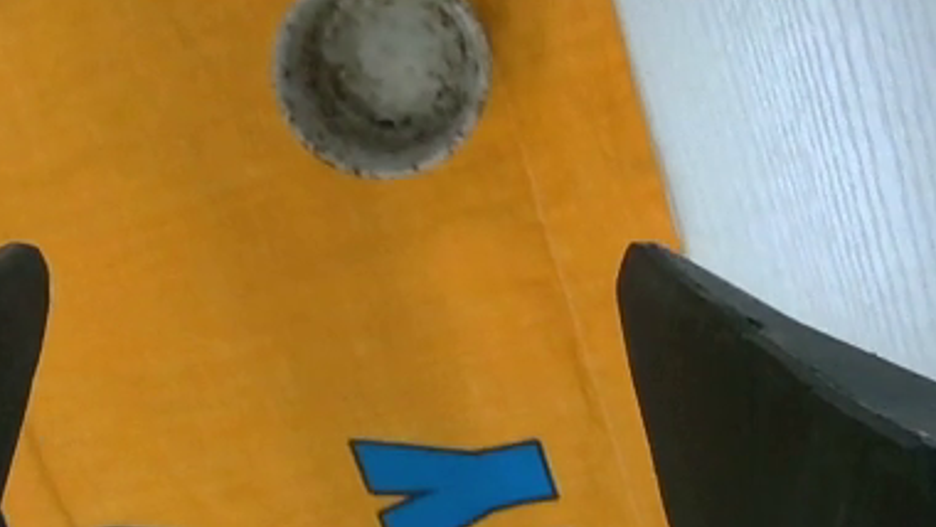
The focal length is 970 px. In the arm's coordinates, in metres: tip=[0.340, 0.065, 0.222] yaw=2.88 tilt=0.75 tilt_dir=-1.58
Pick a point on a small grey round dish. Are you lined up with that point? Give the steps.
Small grey round dish: at (385, 52)
Going straight down, the gripper lands at: (458, 112)
Error right in the picture ≈ -0.029 m
Error up in the picture ≈ 0.016 m
Picture right, in the arm's axes = (cos(yaw), sin(yaw)) = (cos(2.88), sin(2.88)) = (-0.966, 0.259)
Picture up, in the arm's axes = (-sin(yaw), cos(yaw)) = (-0.259, -0.966)
Move = error right × picture right + error up × picture up = -0.029 × (-0.966, 0.259) + 0.016 × (-0.259, -0.966) = (0.024, -0.023) m
Target = tip + move = (0.340, 0.065) + (0.024, -0.023) = (0.364, 0.042) m
Distance to move = √(0.024² + (-0.023)²) = 0.033 m
Lined up (within 0.02 m)? 0.033 ≥ 0.02, so no
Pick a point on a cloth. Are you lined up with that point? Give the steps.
Cloth: at (336, 464)
Going straight down, the gripper lands at: (458, 112)
Error right in the picture ≈ -0.050 m
Error up in the picture ≈ -0.150 m
Picture right, in the arm's axes = (cos(yaw), sin(yaw)) = (cos(2.88), sin(2.88)) = (-0.966, 0.259)
Picture up, in the arm's axes = (-sin(yaw), cos(yaw)) = (-0.259, -0.966)
Move = error right × picture right + error up × picture up = -0.050 × (-0.966, 0.259) + (-0.150) × (-0.259, -0.966) = (0.087, 0.132) m
Target = tip + move = (0.340, 0.065) + (0.087, 0.132) = (0.427, 0.197) m
Distance to move = √(0.087² + 0.132²) = 0.158 m
Lined up (within 0.02 m)? 0.158 ≥ 0.02, so no
